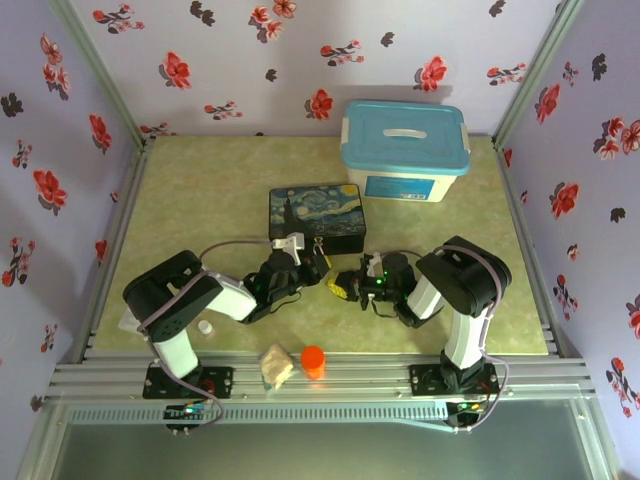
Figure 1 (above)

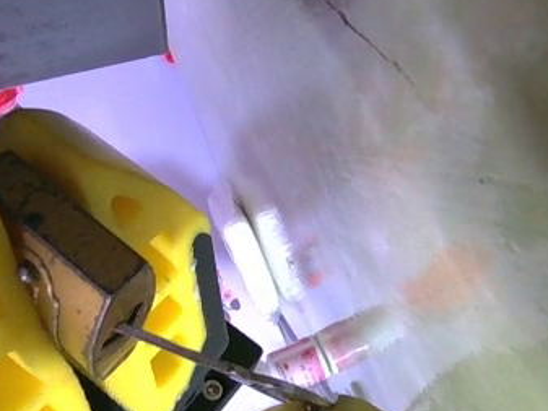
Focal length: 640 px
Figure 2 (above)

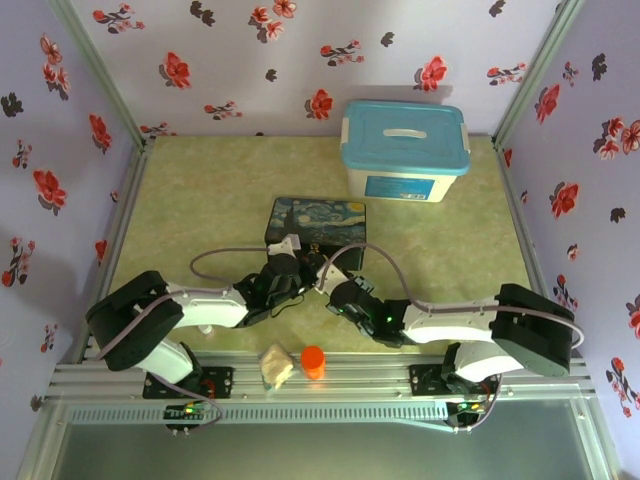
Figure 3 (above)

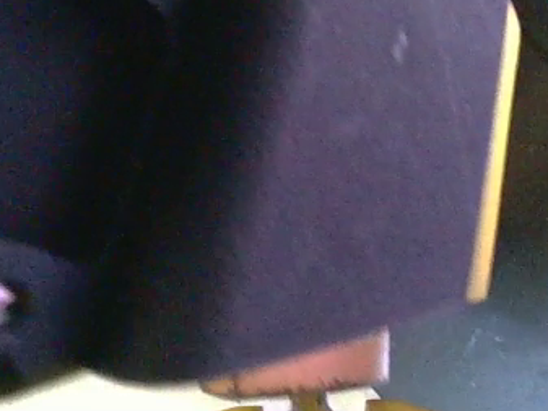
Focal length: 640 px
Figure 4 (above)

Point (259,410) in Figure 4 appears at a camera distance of 8.8 cm.
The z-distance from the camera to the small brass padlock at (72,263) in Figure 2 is 8.0 cm.
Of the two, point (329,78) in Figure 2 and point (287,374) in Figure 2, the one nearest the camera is point (329,78) in Figure 2.
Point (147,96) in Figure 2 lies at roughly 71.2 cm from the camera.
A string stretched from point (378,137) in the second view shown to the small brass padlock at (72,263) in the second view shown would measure 6.3 cm.
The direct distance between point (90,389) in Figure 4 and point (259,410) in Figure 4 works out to 9.2 cm.
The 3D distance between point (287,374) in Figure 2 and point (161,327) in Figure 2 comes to 28.4 cm.
